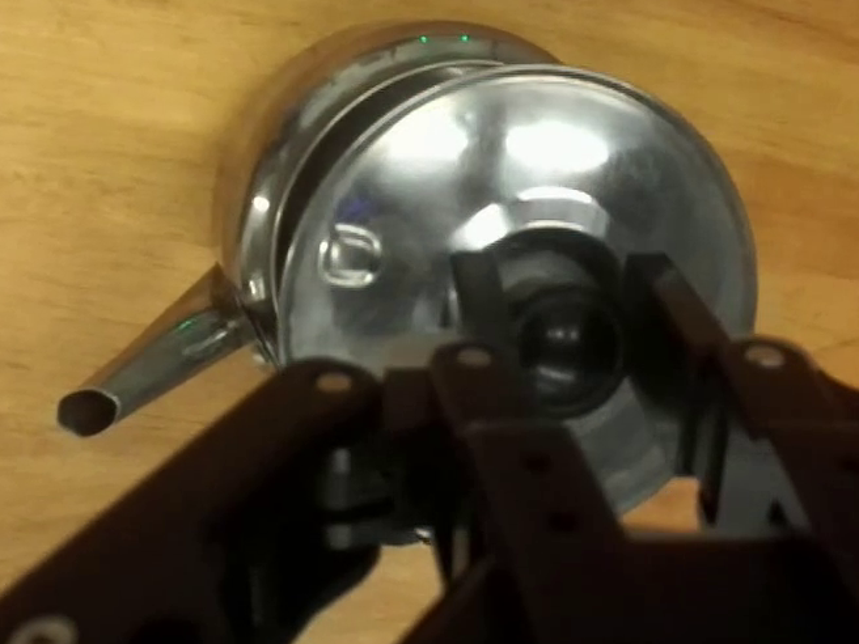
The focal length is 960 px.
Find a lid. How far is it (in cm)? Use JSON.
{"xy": [534, 147], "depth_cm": 17.5}
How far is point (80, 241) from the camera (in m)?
0.28
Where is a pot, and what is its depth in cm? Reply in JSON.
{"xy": [424, 147], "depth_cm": 17.3}
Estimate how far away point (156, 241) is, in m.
0.29
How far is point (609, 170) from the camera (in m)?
0.18
